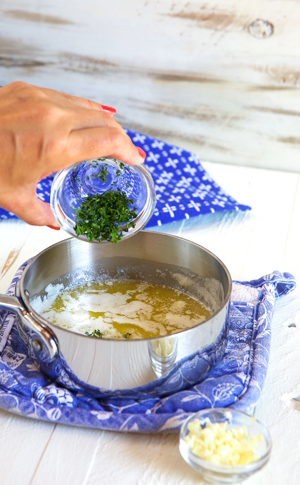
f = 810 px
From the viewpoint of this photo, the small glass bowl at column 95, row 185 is 59.2 cm away.
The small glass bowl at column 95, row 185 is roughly 7.5 cm across.
